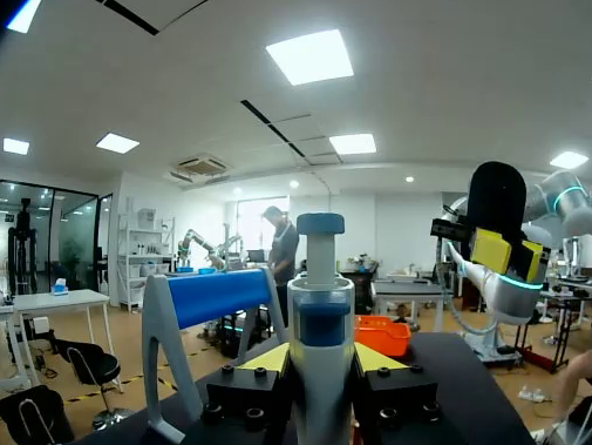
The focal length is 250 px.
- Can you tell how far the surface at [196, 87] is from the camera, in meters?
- 2.09 m
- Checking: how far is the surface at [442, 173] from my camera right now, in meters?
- 3.86 m
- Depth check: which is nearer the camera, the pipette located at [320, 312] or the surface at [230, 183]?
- the pipette located at [320, 312]
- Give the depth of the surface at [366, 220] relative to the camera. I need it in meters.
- 5.35 m
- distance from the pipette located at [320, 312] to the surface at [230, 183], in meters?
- 5.21 m
